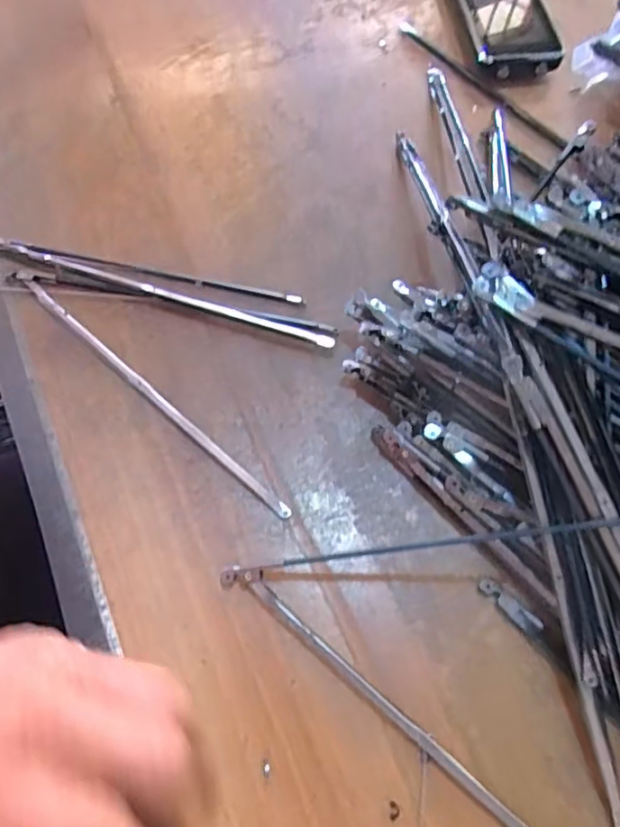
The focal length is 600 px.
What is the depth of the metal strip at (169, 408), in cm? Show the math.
Edges: (21, 279), (289, 518)
Real span ≈ 16.5 cm
Span in pixels = √((289 − 21)² + (518 − 279)²) = 359 px
Depth = focal length × real span / span in pixels = 600 × 16.5 / 359 = 27.6 cm
